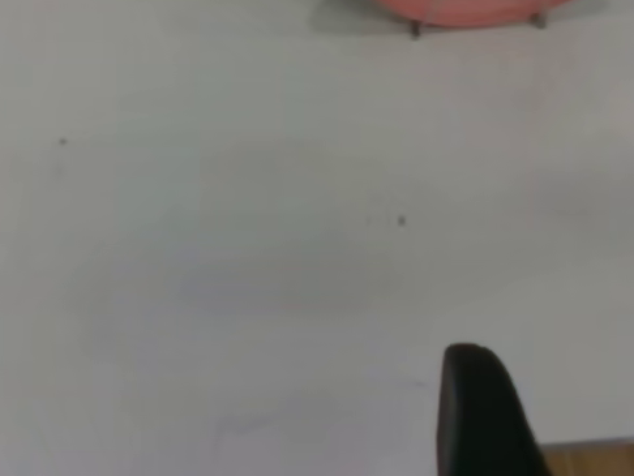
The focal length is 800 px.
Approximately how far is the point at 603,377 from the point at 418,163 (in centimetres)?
15.2

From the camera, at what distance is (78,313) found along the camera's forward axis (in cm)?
42.5

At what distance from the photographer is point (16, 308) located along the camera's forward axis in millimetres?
426

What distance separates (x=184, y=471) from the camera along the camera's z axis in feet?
1.278

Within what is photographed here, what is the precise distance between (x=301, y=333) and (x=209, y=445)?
0.073 meters

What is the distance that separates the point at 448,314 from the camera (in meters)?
0.425

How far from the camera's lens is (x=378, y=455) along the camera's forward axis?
0.394 metres

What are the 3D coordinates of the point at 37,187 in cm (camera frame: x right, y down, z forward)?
(-16.1, -2.9, 45.8)

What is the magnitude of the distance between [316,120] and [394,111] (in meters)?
0.047

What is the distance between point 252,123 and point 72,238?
12.4 centimetres

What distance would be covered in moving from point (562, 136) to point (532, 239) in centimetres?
7.2

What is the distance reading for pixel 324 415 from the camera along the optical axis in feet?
1.320

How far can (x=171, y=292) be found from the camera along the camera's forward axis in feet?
1.415

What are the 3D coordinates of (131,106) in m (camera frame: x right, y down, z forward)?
(-0.113, -0.080, 0.483)

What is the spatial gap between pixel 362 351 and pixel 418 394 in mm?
35

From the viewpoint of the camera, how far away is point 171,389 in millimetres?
408

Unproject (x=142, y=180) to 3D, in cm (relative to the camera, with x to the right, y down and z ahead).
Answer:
(-10.1, -3.3, 46.1)

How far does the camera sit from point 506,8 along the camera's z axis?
1.632 feet
